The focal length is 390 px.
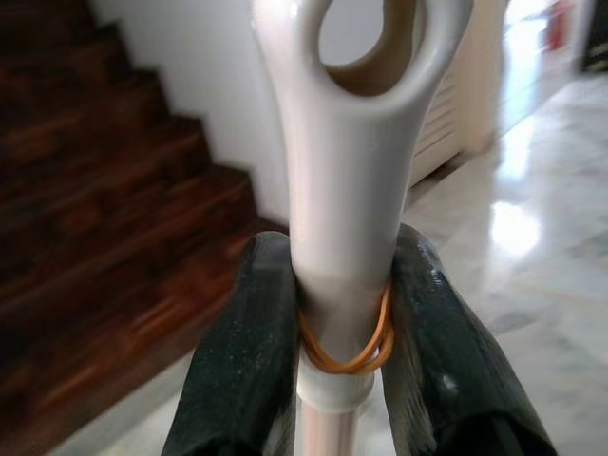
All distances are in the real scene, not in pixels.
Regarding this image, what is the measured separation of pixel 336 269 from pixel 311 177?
0.061 ft

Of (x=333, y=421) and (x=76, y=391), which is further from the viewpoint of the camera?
(x=76, y=391)

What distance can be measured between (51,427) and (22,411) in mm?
78

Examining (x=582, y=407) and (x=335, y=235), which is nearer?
(x=335, y=235)

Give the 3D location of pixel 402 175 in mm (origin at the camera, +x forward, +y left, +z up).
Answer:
(67, -16, 9)

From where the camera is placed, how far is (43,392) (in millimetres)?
869

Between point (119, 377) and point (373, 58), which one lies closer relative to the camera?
point (373, 58)

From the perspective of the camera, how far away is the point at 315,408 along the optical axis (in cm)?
10.4

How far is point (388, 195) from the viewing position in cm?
6.6

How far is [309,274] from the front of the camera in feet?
0.246

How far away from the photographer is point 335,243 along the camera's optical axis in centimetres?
6.9

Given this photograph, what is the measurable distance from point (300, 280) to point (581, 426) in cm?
102.0

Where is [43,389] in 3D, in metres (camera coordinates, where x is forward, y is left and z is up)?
(0.877, 0.596, -0.369)

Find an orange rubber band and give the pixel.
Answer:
(351, 367)

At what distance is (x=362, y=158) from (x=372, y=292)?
2.8cm

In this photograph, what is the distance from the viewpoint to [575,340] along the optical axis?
929mm

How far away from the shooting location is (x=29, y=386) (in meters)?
0.887

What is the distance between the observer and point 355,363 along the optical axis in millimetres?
77
